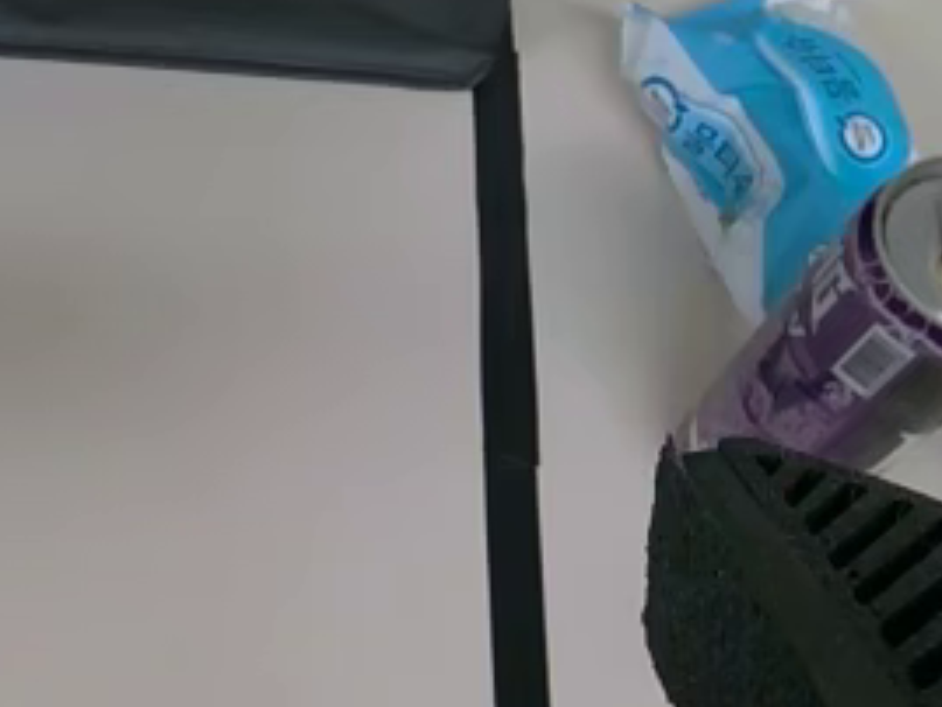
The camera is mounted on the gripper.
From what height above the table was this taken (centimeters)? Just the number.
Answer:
43.3
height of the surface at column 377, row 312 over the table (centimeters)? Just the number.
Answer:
0.0
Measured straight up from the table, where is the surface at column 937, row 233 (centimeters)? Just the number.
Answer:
15.0
